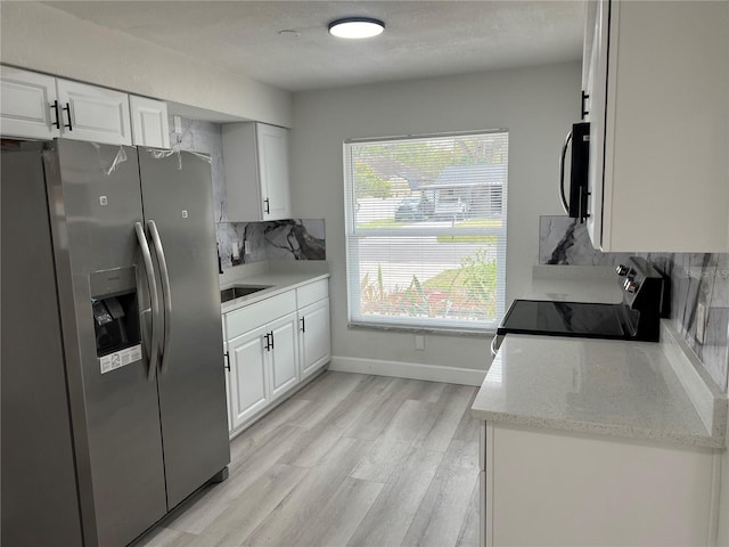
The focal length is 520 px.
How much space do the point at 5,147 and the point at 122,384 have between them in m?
1.00

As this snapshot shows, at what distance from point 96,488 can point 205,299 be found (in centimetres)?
92

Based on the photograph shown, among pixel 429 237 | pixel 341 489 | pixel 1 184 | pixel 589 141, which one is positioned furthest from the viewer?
pixel 429 237

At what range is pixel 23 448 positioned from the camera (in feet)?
6.82

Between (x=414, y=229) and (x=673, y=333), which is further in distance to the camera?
(x=414, y=229)

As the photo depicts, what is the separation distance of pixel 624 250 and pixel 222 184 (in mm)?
3240

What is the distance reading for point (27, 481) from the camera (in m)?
2.11

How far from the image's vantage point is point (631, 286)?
7.20 feet

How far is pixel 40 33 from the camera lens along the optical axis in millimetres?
2219

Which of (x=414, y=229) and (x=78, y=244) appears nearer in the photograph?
(x=78, y=244)

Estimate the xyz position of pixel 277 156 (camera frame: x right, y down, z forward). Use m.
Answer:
(-0.69, -0.93, 4.17)

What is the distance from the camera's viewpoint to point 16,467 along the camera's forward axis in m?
2.10

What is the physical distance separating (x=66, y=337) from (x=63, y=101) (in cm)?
110

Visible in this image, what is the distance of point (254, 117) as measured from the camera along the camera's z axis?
3785mm

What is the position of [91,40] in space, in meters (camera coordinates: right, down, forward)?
(-1.28, -1.09, 2.46)

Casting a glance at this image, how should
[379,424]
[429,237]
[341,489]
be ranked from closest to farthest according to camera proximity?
[341,489] → [379,424] → [429,237]

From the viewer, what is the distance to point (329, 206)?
433 centimetres

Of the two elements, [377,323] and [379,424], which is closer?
[379,424]

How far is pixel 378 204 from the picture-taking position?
4.20 meters

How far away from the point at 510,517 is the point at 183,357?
1.60m

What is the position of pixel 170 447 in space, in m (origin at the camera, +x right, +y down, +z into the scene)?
(-0.89, 0.79, 2.40)

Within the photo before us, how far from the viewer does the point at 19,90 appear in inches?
84.6

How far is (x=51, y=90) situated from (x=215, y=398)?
5.27 ft
